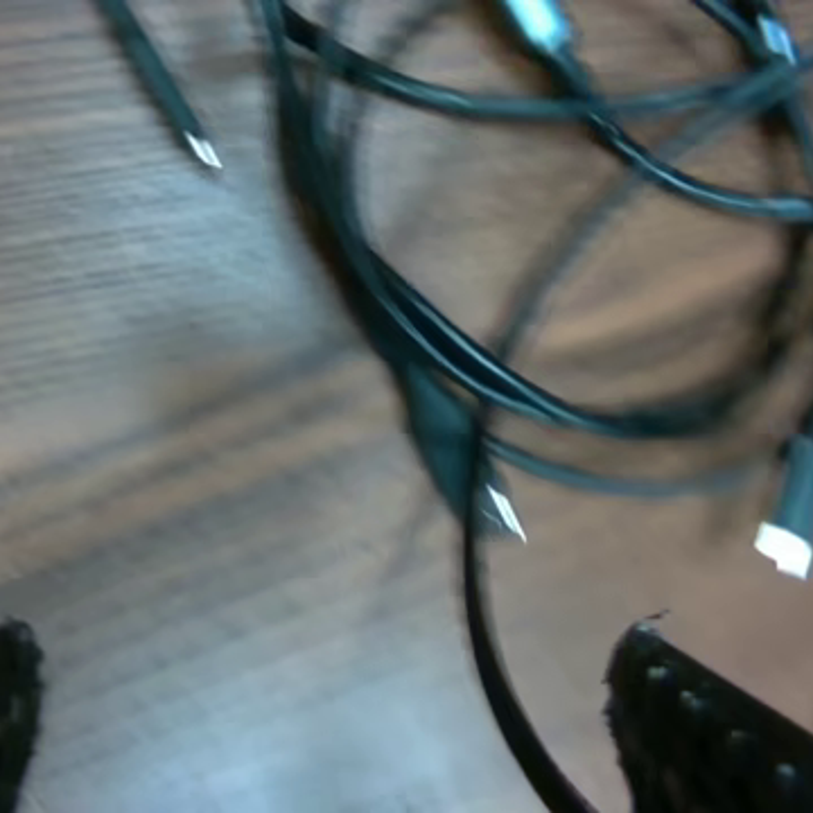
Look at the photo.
The gap from the gripper tips to the plug at (x=789, y=538) is around fifteen centimetres.
